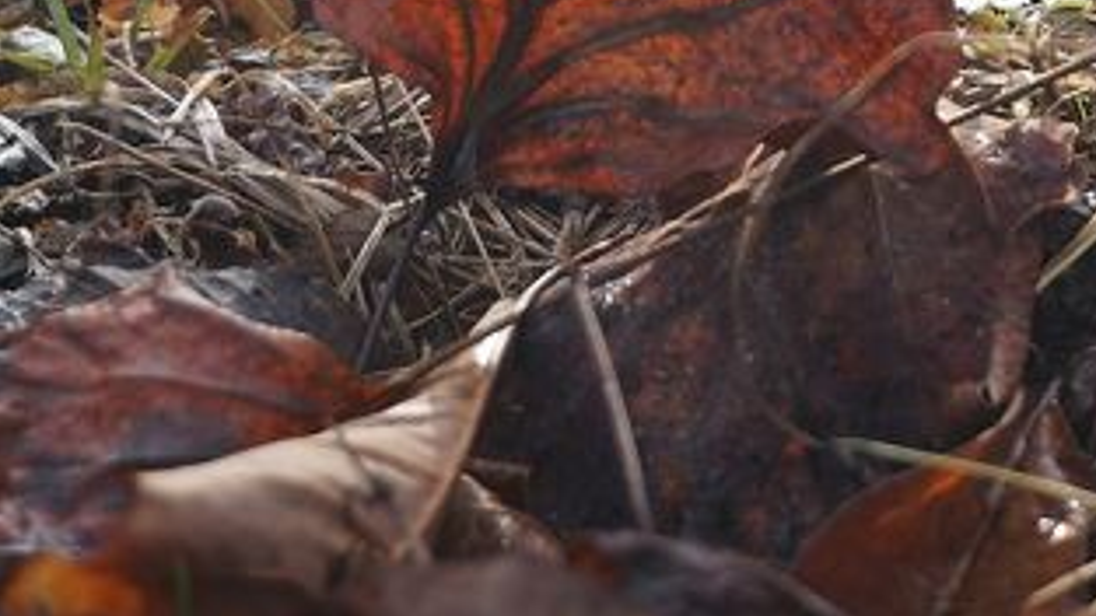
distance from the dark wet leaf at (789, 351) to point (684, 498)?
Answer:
about 2.1 centimeters
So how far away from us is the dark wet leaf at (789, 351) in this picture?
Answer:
about 41.9 centimeters
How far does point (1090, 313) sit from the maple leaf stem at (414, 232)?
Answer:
about 7.8 centimeters
